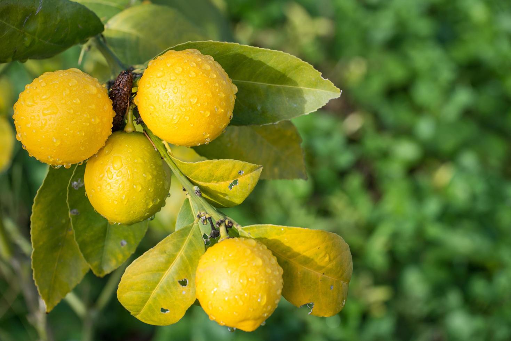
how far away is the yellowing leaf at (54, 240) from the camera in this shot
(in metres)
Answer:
0.494
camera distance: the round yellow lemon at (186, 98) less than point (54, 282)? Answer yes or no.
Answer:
yes
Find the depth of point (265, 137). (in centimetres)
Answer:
55.1
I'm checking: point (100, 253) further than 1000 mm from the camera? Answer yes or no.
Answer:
no
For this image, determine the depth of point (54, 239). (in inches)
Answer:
19.4
